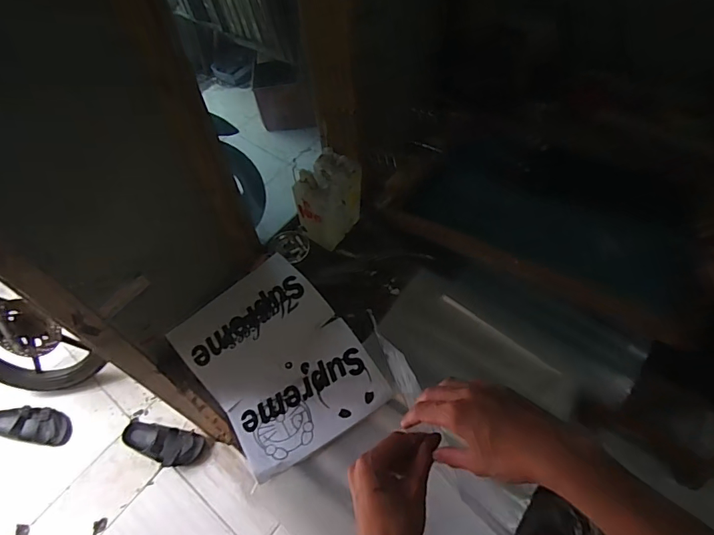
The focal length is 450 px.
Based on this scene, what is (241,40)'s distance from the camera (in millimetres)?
2004

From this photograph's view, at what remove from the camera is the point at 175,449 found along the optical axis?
1.52 metres

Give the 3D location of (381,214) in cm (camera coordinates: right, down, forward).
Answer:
(6.0, -13.4, 112.1)

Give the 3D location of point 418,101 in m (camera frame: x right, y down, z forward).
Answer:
(0.171, -0.463, 1.239)

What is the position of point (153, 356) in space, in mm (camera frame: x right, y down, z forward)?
(-428, 185, 963)

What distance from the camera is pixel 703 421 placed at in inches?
55.62

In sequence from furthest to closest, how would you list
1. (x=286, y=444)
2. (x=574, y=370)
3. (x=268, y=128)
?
(x=268, y=128) > (x=574, y=370) > (x=286, y=444)

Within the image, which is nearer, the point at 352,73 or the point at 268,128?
the point at 352,73

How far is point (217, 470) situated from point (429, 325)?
968 millimetres

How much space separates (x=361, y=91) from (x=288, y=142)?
1.21 meters

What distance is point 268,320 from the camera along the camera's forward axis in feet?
3.24

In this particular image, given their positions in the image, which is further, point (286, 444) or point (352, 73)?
point (352, 73)

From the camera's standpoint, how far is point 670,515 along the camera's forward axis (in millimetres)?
362

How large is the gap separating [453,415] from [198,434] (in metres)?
1.33

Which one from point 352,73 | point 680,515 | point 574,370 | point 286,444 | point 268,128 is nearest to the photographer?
point 680,515

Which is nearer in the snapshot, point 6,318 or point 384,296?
point 384,296

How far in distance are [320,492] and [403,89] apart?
3.248 feet

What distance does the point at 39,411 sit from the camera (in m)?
1.61

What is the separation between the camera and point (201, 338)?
0.98 m

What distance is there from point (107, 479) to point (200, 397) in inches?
33.90

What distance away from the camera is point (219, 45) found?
7.729 feet

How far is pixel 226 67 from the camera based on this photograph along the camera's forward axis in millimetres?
2454

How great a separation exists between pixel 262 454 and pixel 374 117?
0.84 m
